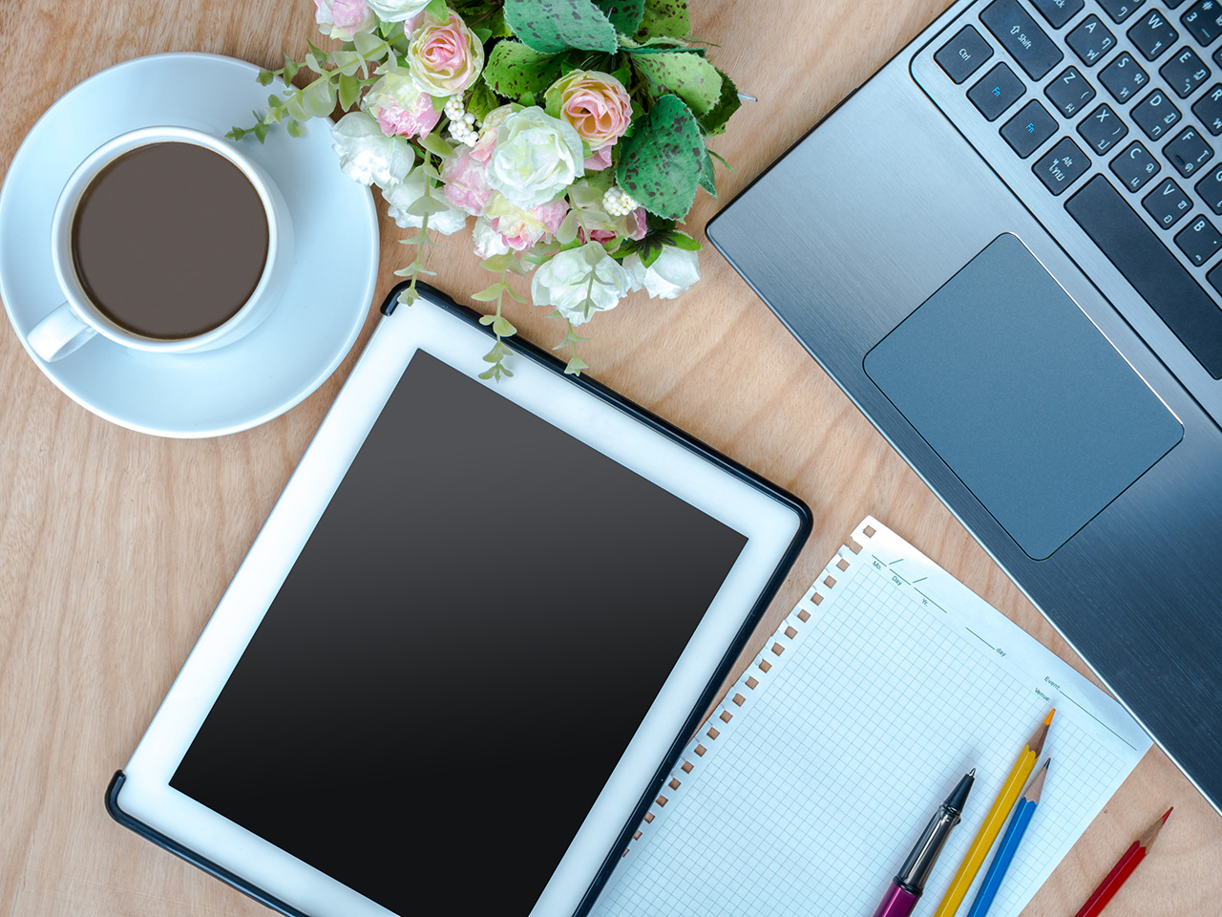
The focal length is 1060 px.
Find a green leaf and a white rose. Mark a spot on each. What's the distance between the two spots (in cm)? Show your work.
Green leaf: at (663, 159), depth ≈ 33.4 cm
White rose: at (535, 158), depth ≈ 31.4 cm
Difference across the image ≈ 4.0 cm
Depth difference = 33.4 - 31.4 = 2.0 cm
Straight-line distance = sqrt(difference across the image^2 + depth difference^2) = sqrt(4.0^2 + 2.0^2) = 4.5 cm
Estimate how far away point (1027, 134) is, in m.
0.404
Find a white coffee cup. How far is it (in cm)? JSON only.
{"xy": [92, 318], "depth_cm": 40.0}
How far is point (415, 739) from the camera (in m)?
0.451
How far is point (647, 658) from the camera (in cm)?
44.8
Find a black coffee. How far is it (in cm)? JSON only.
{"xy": [170, 240], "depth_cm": 42.3}
